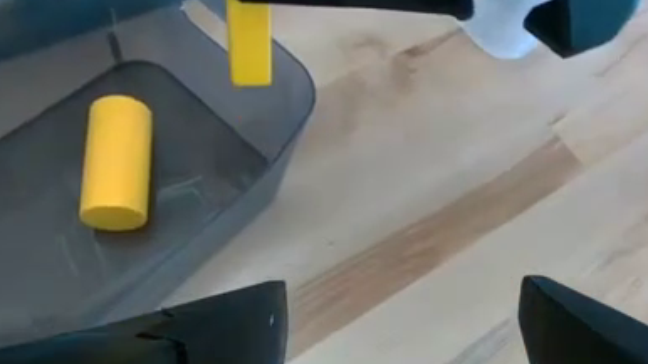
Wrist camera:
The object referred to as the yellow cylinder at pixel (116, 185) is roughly 67 mm long.
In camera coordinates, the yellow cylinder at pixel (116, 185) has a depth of 254 mm.
